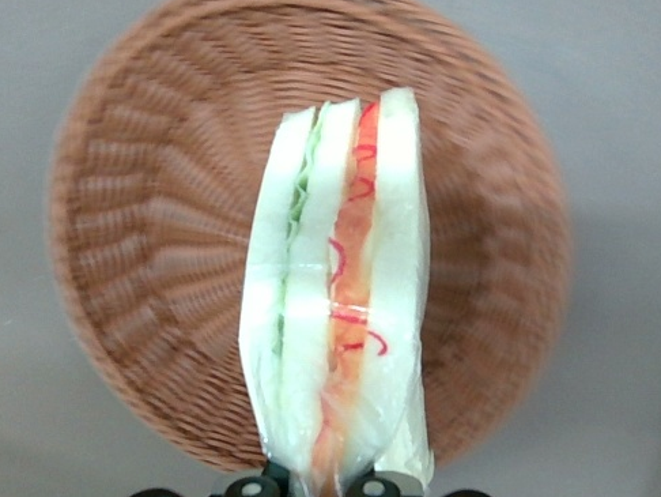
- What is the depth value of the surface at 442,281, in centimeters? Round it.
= 32
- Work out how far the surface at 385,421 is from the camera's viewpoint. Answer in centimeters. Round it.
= 12
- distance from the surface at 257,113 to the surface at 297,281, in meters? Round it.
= 0.21
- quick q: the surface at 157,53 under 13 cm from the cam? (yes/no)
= No.
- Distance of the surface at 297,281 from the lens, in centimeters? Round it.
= 14
